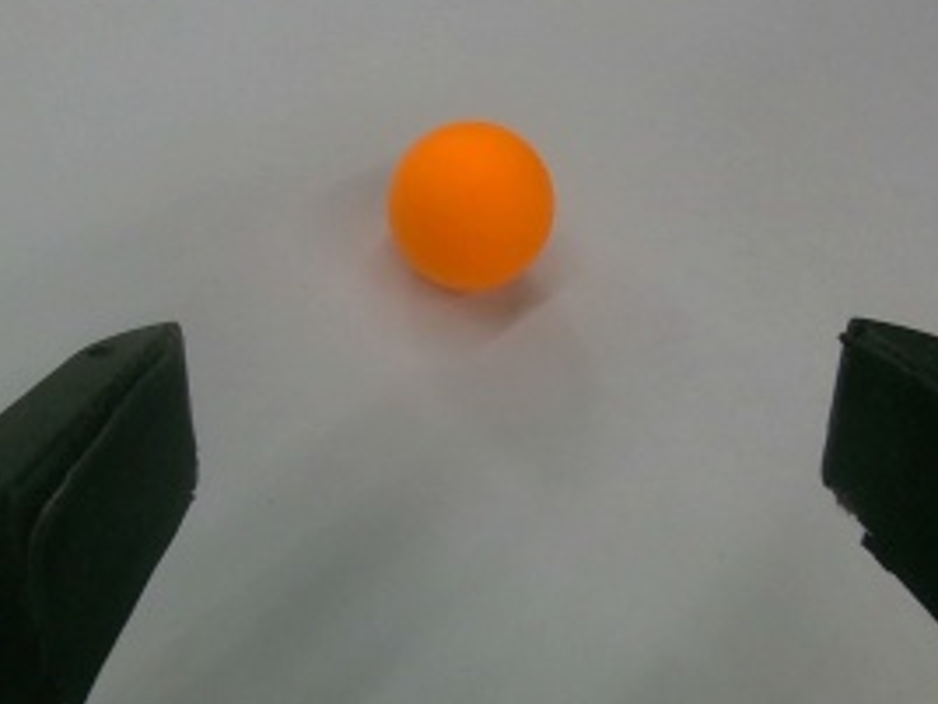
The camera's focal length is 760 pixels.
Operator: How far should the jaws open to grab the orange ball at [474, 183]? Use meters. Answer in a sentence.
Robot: The orange ball at [474, 183] is roughly 0.038 m across.
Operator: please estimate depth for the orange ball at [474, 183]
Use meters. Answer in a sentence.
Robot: The orange ball at [474, 183] is at a depth of 0.167 m.
